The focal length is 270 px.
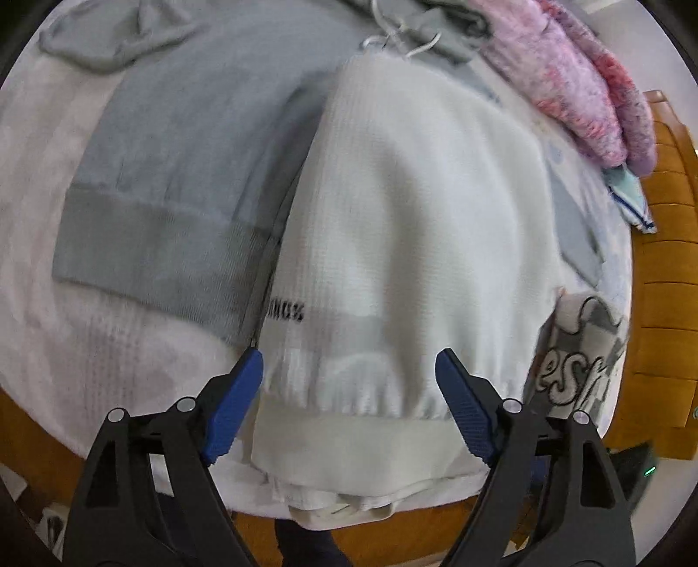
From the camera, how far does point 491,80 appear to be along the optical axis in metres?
0.324

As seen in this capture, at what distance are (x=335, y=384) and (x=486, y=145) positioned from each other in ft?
0.636

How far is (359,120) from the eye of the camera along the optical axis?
0.137 meters

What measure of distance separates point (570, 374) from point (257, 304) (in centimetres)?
35.8

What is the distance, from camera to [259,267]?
0.192 metres

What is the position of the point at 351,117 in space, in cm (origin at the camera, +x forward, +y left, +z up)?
(13.7, -0.1, 9.6)

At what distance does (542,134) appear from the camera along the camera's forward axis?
374 millimetres

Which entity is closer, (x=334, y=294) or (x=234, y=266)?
(x=334, y=294)

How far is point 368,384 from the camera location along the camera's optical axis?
0.483ft

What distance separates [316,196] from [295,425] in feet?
0.458

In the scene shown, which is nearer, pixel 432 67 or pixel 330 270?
pixel 330 270

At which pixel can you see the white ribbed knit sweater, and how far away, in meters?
(419, 210), 0.144 meters

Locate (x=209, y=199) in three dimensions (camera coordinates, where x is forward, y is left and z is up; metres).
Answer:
(0.178, 0.107, 0.062)

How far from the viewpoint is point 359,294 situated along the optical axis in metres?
0.146

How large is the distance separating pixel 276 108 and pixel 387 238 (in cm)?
16.5

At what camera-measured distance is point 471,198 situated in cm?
15.7

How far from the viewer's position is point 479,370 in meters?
0.162

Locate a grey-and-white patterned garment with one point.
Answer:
(580, 349)

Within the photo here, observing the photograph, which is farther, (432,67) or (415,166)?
(432,67)
